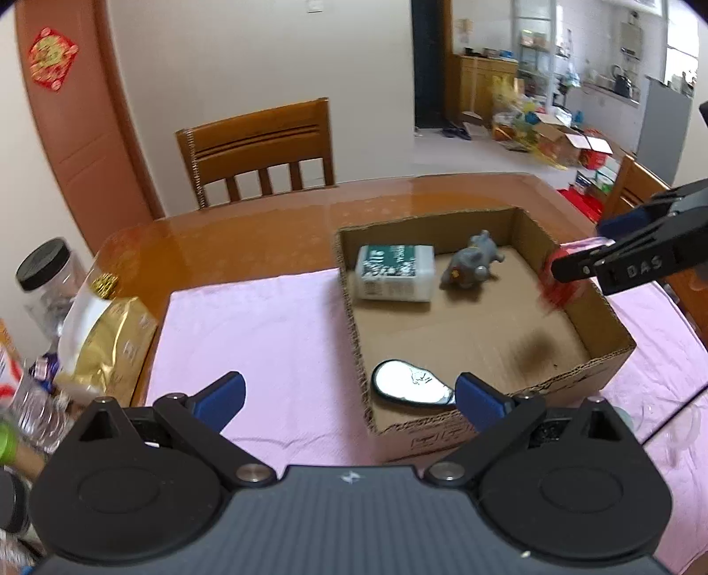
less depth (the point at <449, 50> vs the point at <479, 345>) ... point at <479, 345>
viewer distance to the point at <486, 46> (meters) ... 2.75
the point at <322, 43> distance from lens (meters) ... 1.45
